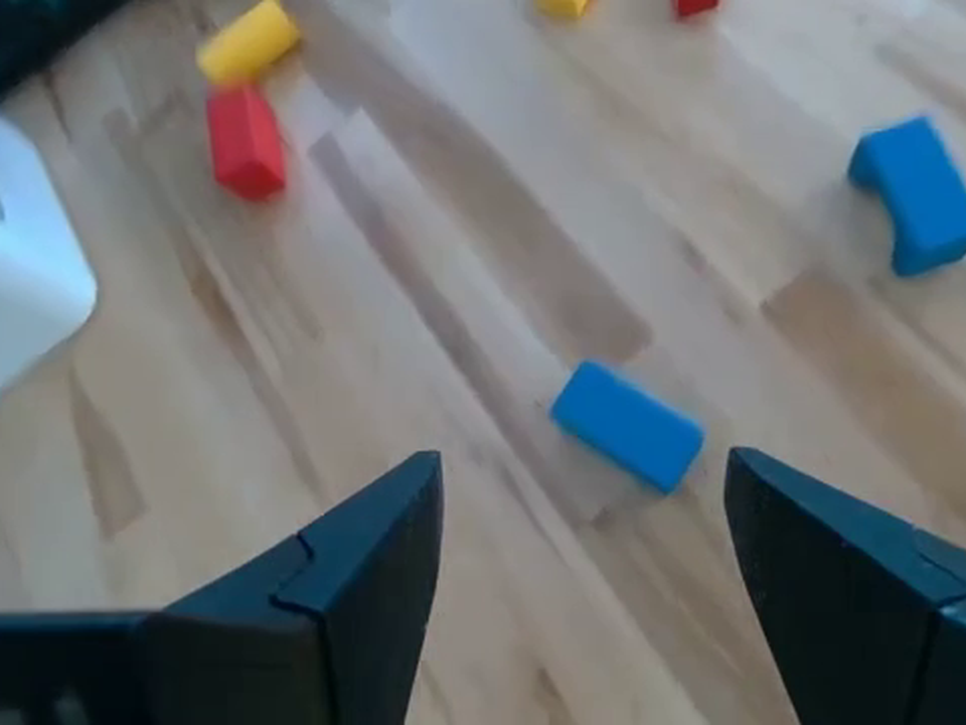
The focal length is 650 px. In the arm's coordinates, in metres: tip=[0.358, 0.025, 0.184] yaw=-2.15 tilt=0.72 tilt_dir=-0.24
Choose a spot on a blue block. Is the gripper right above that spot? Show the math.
Blue block: pixel (628, 425)
Spot straight below the gripper: (674, 536)
Offset right in the picture ≈ -0.014 m
Offset up in the picture ≈ 0.043 m
Picture right, in the arm's axes = (cos(yaw), sin(yaw)) = (cos(-2.15), sin(-2.15)) = (-0.547, -0.837)
Picture up, in the arm's axes = (-sin(yaw), cos(yaw)) = (0.837, -0.547)
Move = offset right × picture right + offset up × picture up = -0.014 × (-0.547, -0.837) + 0.043 × (0.837, -0.547) = (0.044, -0.012) m
Goal = tip + move = (0.358, 0.025) + (0.044, -0.012) = (0.402, 0.013) m
Distance to move = √(0.044² + (-0.012)²) = 0.046 m
Lined up (within 0.02 m)? 0.046 ≥ 0.02, so no
